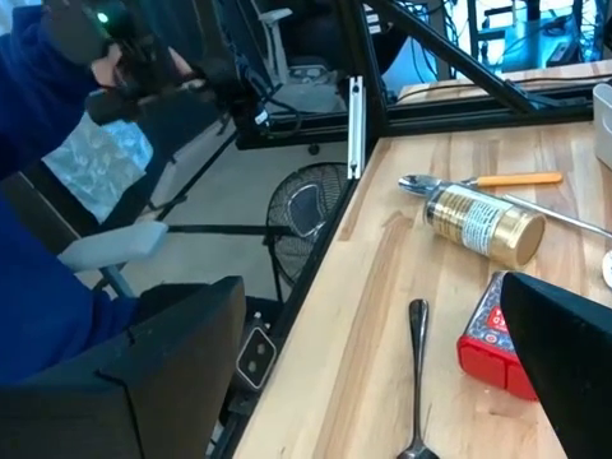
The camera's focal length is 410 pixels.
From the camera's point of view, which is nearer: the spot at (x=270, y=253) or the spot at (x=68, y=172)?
The spot at (x=270, y=253)
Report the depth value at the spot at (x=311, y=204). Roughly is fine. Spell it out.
One hundred thirty centimetres
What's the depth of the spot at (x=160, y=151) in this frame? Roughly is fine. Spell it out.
Two hundred ninety-three centimetres
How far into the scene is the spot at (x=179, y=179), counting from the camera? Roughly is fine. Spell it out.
Two hundred eighty-five centimetres
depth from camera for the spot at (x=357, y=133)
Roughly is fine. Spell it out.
Sixty-one centimetres
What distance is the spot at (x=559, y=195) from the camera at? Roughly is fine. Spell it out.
Forty-four centimetres
